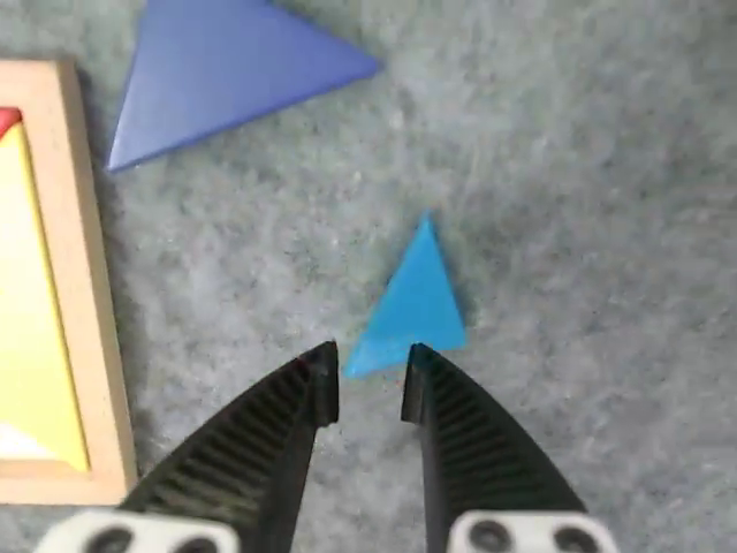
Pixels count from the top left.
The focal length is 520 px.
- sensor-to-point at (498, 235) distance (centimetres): 13.4
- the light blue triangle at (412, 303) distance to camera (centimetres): 13.2
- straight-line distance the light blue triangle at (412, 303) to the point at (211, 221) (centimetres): 5.5
